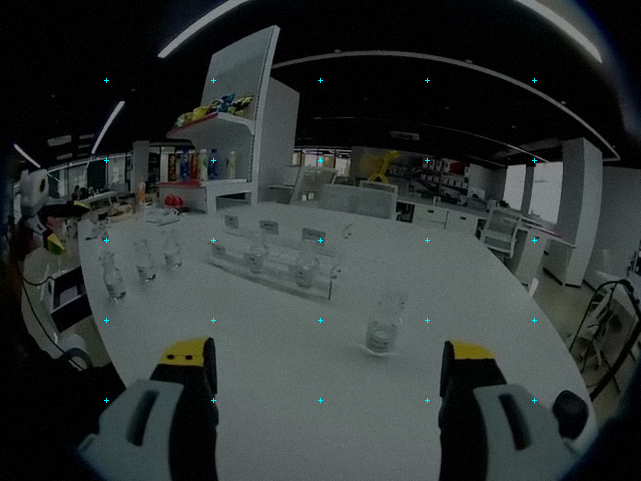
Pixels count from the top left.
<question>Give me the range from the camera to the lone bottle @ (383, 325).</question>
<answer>Estimated at 24.3 centimeters.</answer>
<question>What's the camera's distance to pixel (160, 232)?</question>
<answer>I'd estimate 63.9 centimeters.</answer>
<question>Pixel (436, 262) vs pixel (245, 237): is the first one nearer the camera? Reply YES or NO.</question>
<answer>NO</answer>
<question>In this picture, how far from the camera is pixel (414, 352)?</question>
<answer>That's 25.7 centimeters.</answer>
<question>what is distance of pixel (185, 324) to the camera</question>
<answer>That's 25.7 centimeters.</answer>
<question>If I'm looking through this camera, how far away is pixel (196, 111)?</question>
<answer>It's 96.5 centimeters away.</answer>
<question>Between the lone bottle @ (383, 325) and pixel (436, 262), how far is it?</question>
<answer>I'd say 44.3 centimeters.</answer>
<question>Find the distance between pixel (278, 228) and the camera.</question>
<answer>Estimated at 44.0 centimeters.</answer>
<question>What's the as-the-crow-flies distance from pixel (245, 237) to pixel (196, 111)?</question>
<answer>My estimate is 117.1 centimeters.</answer>
